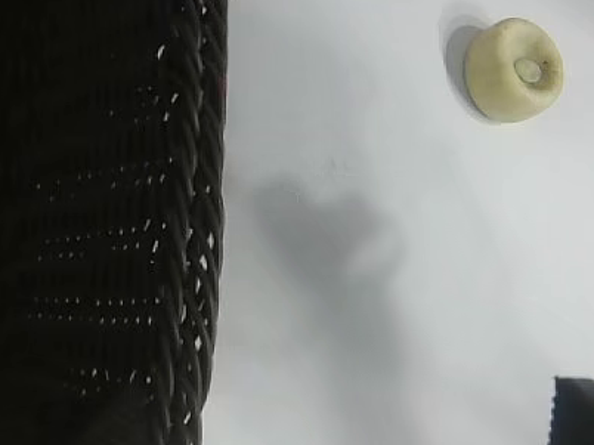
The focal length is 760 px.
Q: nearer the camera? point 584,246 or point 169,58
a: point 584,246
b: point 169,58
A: b
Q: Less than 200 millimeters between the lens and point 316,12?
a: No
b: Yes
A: a
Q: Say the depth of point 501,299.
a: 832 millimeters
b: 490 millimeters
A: b
